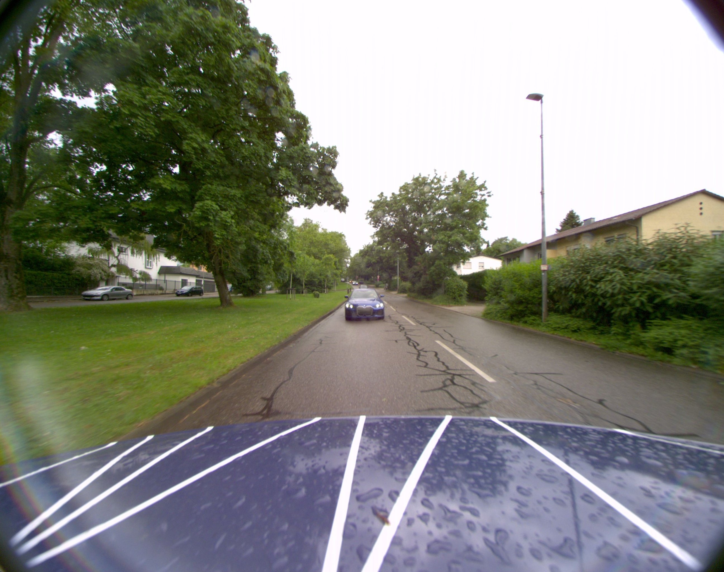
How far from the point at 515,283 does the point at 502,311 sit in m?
1.89

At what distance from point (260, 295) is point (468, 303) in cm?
2327

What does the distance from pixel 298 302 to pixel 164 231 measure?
10.7m

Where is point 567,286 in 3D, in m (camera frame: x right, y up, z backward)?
(6.51, 0.08, -8.12)

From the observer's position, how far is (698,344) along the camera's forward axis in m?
5.03

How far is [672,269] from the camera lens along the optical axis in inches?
240

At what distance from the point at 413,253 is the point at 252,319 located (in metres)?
28.1

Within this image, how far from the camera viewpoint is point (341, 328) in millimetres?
10164

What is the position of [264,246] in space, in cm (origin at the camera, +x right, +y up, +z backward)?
(-701, 298, -1795)

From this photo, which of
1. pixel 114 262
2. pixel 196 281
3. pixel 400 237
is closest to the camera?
pixel 400 237

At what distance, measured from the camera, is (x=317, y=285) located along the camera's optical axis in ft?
148

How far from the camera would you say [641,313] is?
6.11 m

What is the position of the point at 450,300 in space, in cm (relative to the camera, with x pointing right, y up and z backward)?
(728, -98, -2130)

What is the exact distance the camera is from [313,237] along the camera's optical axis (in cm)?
6225

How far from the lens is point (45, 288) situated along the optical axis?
22.4 meters

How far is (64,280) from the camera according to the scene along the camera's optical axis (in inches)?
943

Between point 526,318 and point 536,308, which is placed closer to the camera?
point 536,308

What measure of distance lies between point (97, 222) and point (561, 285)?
1554cm

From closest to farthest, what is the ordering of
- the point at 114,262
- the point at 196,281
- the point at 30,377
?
the point at 30,377
the point at 114,262
the point at 196,281

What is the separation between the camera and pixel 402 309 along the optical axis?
17.4 meters

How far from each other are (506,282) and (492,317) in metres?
2.00

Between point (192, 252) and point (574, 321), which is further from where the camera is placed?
point (192, 252)

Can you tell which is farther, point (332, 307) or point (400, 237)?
point (400, 237)
